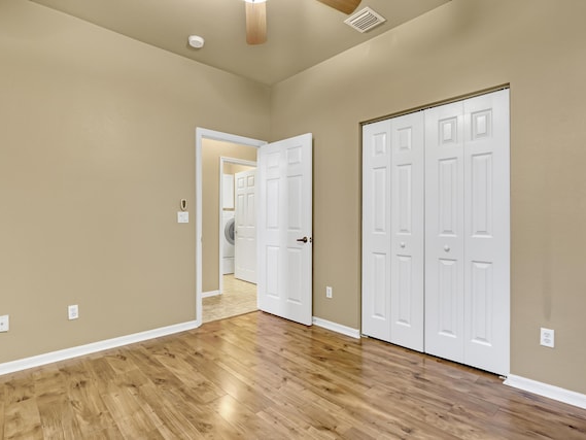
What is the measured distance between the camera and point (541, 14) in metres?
2.14

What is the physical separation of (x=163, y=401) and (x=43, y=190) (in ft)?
6.18

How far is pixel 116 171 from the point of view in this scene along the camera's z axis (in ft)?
9.52

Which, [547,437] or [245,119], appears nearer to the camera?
[547,437]

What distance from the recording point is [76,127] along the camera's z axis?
269 cm

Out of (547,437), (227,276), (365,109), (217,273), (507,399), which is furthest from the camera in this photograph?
(227,276)

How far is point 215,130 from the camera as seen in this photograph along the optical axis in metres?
3.56

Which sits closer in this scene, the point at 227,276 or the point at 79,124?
the point at 79,124

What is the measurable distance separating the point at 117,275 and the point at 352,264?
7.29 feet

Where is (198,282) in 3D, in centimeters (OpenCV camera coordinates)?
(-102, 67, 342)

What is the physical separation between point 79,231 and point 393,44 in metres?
3.18

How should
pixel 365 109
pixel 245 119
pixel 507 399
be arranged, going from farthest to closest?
pixel 245 119, pixel 365 109, pixel 507 399

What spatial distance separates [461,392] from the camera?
2152 millimetres

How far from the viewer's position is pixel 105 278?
2.84 m

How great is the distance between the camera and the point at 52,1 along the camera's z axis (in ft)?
8.03

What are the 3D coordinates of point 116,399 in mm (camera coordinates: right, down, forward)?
(-1130, 1148, 2038)

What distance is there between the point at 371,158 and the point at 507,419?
7.19ft

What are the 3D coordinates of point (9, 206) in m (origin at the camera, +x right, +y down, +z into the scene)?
(-2.14, -0.10, 2.39)

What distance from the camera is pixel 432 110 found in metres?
2.70

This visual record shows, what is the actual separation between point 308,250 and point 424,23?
7.58 ft

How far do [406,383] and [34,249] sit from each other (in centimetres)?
298

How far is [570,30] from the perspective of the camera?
6.70 ft
